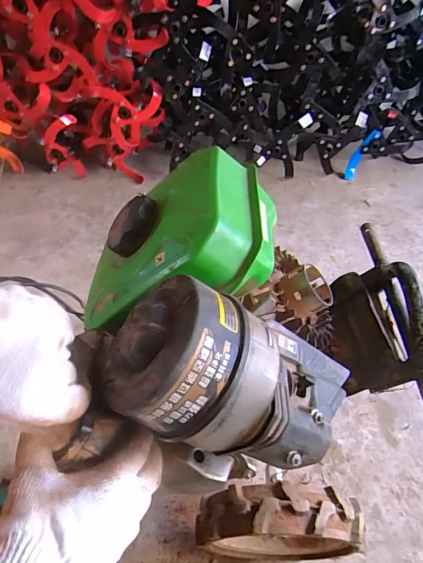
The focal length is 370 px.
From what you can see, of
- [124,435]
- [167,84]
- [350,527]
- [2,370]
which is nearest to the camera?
[2,370]

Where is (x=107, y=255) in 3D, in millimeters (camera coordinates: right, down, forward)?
(-136, -34, 491)

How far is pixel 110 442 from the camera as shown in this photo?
0.36 metres

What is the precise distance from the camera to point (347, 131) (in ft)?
5.36

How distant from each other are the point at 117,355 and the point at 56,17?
1.37 metres

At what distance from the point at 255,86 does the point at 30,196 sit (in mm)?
1111

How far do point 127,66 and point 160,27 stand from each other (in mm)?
177

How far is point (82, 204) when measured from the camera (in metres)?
1.62

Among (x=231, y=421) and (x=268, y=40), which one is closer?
(x=231, y=421)

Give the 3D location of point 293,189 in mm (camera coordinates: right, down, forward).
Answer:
(373, -420, 1693)

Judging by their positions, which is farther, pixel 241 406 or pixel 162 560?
pixel 162 560

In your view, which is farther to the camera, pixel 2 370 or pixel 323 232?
pixel 323 232

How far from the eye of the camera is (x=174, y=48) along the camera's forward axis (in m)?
1.35

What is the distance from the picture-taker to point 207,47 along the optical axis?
4.375 feet

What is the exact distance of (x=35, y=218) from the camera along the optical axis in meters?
1.71

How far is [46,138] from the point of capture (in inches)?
59.13

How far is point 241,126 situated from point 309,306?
1299mm

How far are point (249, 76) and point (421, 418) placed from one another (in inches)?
51.40

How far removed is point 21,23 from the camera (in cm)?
122.6

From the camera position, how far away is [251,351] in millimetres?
308

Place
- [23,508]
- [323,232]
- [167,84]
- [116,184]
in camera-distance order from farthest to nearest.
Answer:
[116,184], [323,232], [167,84], [23,508]

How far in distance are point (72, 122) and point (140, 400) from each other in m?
1.51

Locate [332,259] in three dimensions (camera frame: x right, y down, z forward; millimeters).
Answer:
(468, -86, 1441)
